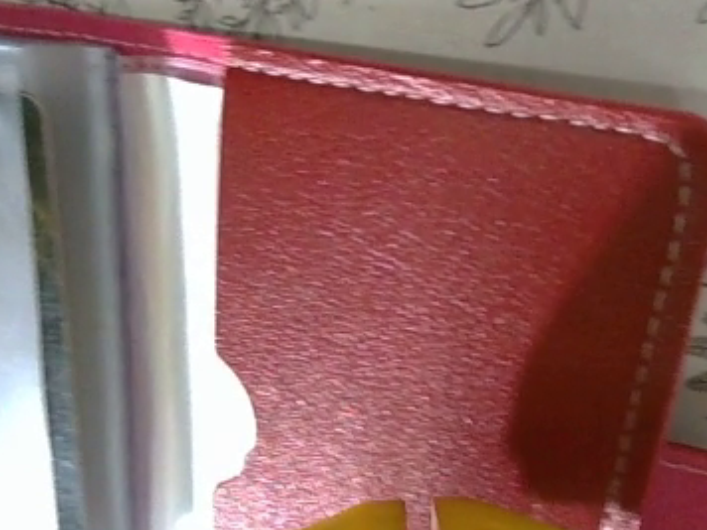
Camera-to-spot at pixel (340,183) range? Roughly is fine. approximately 92 mm
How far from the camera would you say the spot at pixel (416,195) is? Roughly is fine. approximately 89 mm
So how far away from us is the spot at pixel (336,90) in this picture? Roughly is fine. approximately 91 mm
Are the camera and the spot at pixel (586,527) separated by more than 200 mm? no
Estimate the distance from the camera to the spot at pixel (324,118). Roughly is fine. approximately 91 mm
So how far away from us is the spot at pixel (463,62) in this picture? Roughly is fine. approximately 92 mm
